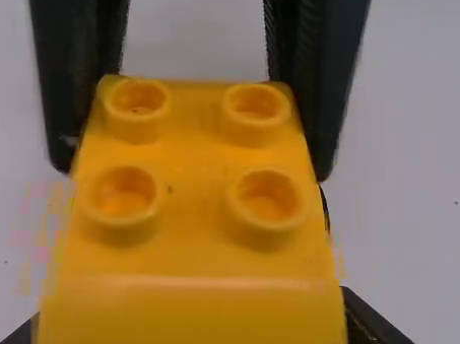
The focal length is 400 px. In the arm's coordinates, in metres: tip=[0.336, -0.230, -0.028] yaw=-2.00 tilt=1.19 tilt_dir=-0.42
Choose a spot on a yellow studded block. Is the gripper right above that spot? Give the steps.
Yellow studded block: pixel (193, 258)
Where the gripper would land: (203, 313)
Gap right in the picture ≈ 0.001 m
Gap up in the picture ≈ -0.016 m (measured parallel to the ground, though from here the point appears above the landing spot)
Picture right, in the arm's axes = (cos(yaw), sin(yaw)) = (cos(-2.00), sin(-2.00)) = (-0.416, -0.909)
Picture up, in the arm's axes = (-sin(yaw), cos(yaw)) = (0.909, -0.416)
Move = gap right × picture right + gap up × picture up = 0.001 × (-0.416, -0.909) + (-0.016) × (0.909, -0.416) = (-0.015, 0.006) m
New position = tip + move = (0.336, -0.230) + (-0.015, 0.006) = (0.321, -0.224) m
Length of the move = √((-0.015)² + 0.006²) = 0.016 m
Lined up (within 0.02 m)? 0.016 < 0.02, so yes
